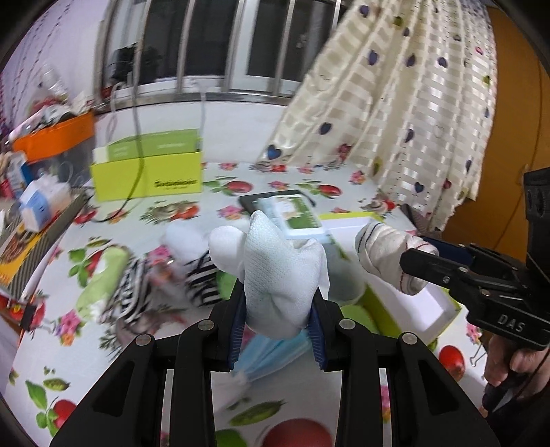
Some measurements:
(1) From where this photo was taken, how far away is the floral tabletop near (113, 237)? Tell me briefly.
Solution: Relative to the camera, the floral tabletop near (113, 237) sits at a depth of 29.7 cm.
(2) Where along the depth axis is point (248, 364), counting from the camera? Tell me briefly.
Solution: From the viewpoint of this photo, point (248, 364) is 15.6 cm away.
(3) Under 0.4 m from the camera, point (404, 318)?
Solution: Yes.
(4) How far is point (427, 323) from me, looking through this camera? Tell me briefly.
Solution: Point (427, 323) lies at roughly 23.8 cm from the camera.
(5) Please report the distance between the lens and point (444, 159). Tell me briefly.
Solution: The distance from the camera to point (444, 159) is 60.6 cm.
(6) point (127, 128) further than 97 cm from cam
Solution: No.
